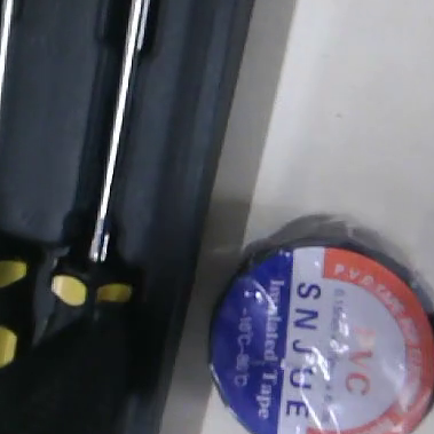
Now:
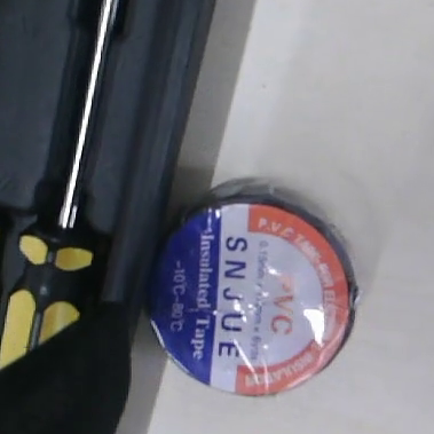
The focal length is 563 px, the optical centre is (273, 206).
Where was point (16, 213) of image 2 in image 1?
[47, 247]
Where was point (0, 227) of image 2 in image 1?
[29, 261]
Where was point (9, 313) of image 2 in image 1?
hidden
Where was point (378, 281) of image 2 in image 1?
out of view
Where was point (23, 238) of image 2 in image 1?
[59, 275]
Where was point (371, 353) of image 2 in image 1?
out of view
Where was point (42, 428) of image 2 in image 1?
on the gripper
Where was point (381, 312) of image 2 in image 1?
out of view
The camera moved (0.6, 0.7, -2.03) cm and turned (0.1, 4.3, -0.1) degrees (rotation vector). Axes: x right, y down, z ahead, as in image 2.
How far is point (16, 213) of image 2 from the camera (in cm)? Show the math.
Match in image 1: (47, 247)
Lens distortion: small
With the camera's turn undone = (47, 247) rotated by (-0.1, -4.3, 0.1) degrees = (-4, 249)
Shift in y = 249 − 213 = 36 px
Pixels from centre = 249 − 206 = 43 px
Depth = (focal length × move down − pixels from centre × move ahead) / shift = (563 × 0.7 − 43 × (-2.03)) / 36 = (394.1 − (-87.29)) / 36 = 481.39 / 36 = 13.4 cm
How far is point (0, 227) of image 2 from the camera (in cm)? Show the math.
Match in image 1: (29, 261)
Lens distortion: small
With the camera's turn undone = (29, 261) rotated by (-0.1, -4.3, 0.1) degrees = (-23, 264)
Shift in y = 264 − 227 = 37 px
Pixels from centre = 264 − 206 = 58 px
Depth = (focal length × move down − pixels from centre × move ahead) / shift = (563 × 0.7 − 58 × (-2.03)) / 37 = (394.1 − (-117.74)) / 37 = 511.84 / 37 = 13.8 cm
